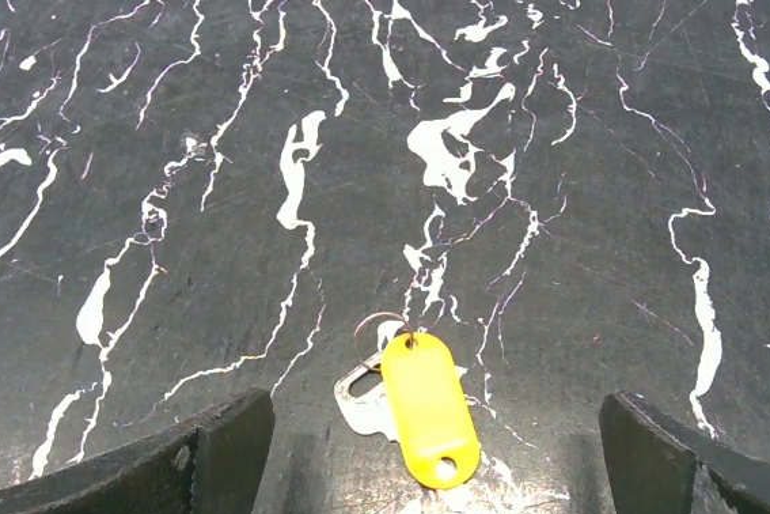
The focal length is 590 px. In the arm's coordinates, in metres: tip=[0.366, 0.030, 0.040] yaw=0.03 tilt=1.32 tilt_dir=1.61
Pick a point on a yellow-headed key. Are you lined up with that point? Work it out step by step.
Yellow-headed key: pixel (417, 367)
Where the gripper would land if it went straight down: (438, 429)
Error right in the picture ≈ -0.006 m
Error up in the picture ≈ 0.019 m
Picture right, in the arm's axes = (cos(yaw), sin(yaw)) = (cos(0.03), sin(0.03)) = (1.000, 0.030)
Picture up, in the arm's axes = (-sin(yaw), cos(yaw)) = (-0.030, 1.000)
Move = error right · picture right + error up · picture up = -0.006 · (1.000, 0.030) + 0.019 · (-0.030, 1.000) = (-0.007, 0.019) m
Target = tip + move = (0.366, 0.030) + (-0.007, 0.019) = (0.359, 0.049) m
Distance to move = √((-0.007)² + 0.019²) = 0.02025 m
Lined up (within 0.02 m)? 0.02025 ≥ 0.02, so no
